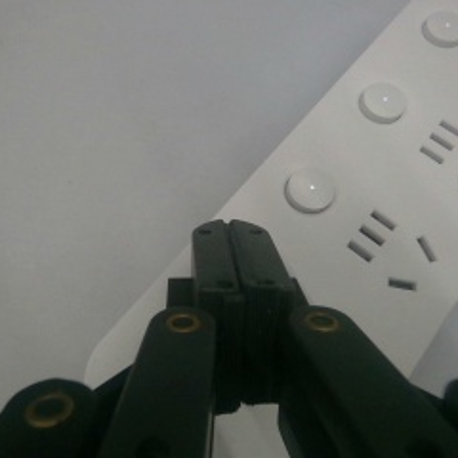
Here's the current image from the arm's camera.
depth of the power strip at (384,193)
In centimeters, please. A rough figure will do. 13 centimeters.
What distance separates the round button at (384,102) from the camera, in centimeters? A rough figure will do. 13 centimeters.
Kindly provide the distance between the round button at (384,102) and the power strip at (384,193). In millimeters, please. 33 millimeters.
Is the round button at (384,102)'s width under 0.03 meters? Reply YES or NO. YES.
